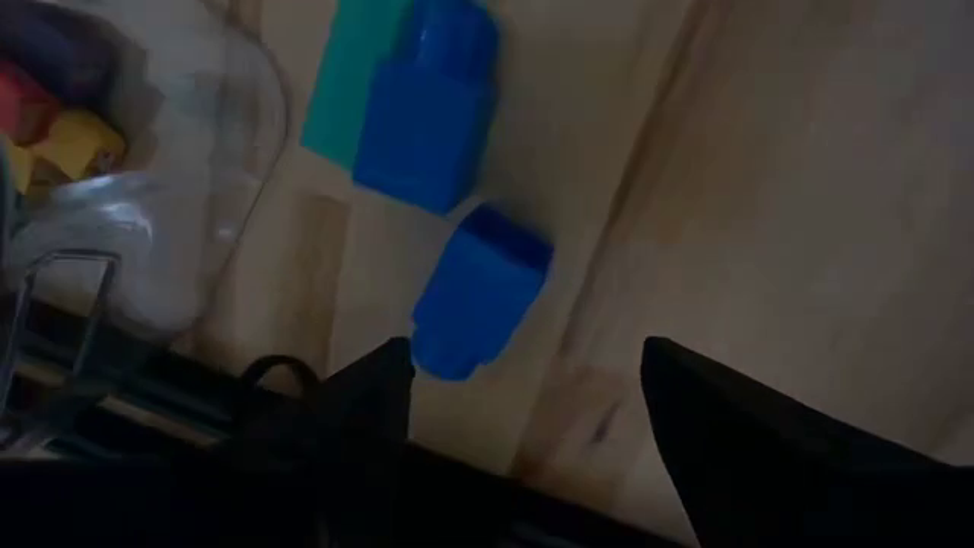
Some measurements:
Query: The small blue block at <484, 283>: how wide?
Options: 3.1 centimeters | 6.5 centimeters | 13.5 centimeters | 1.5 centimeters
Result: 3.1 centimeters
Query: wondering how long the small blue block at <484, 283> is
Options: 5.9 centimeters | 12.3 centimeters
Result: 5.9 centimeters
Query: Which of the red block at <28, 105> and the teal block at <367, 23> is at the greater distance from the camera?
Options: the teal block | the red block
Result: the red block
